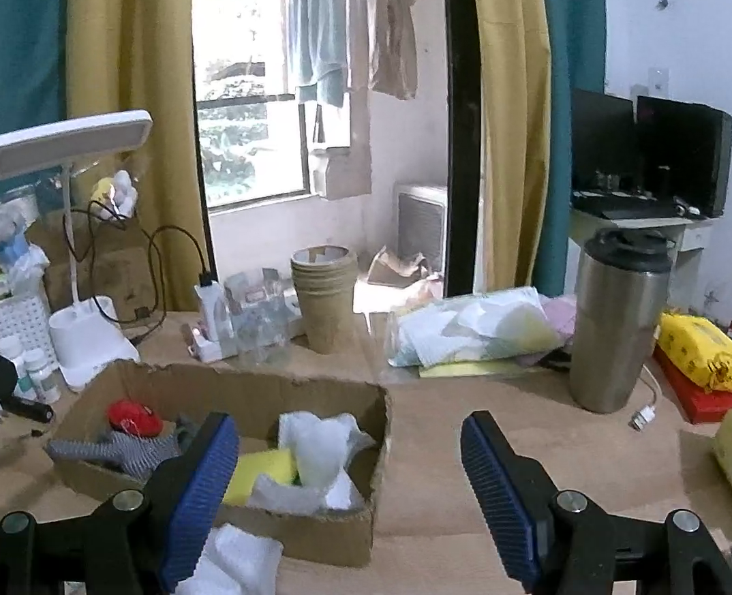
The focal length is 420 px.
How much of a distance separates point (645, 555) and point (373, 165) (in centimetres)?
266.3

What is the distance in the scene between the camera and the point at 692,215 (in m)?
1.22

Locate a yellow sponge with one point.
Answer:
[263,466]

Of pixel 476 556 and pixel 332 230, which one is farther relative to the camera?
pixel 332 230

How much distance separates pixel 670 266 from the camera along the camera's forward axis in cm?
29.2

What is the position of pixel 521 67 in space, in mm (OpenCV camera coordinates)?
(376, -547, 849)

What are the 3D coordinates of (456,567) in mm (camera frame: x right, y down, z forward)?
(62, 179, 235)

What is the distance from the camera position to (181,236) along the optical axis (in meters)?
0.60

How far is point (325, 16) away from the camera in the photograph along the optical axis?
4.394 ft

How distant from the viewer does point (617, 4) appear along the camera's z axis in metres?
1.45

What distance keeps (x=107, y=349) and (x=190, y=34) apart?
47.9 cm

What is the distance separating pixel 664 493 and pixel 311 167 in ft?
8.13

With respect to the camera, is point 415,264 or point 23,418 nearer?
point 23,418

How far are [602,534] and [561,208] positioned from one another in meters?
1.13

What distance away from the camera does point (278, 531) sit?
221 millimetres

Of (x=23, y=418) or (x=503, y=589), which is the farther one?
(x=23, y=418)

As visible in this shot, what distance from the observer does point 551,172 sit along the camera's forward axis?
3.273 feet

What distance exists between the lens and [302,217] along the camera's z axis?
8.195 feet
